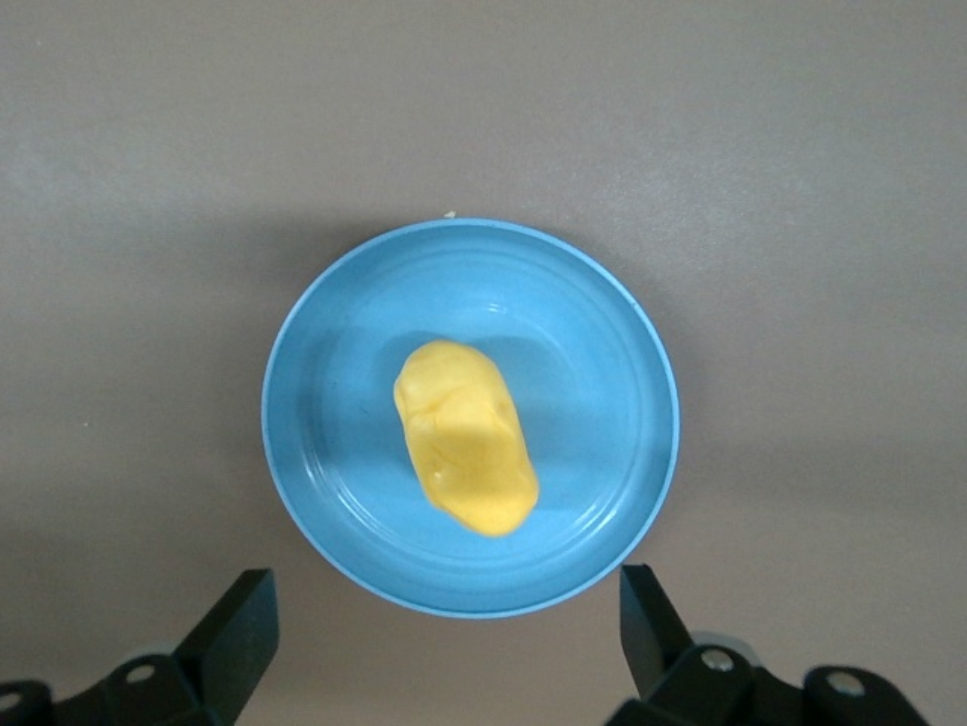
Measured along its longest side, the lumpy yellow potato is about 0.09 metres.
The smooth blue plate has a width of 0.20 metres.
To grasp the lumpy yellow potato, the gripper must open about 0.05 metres.
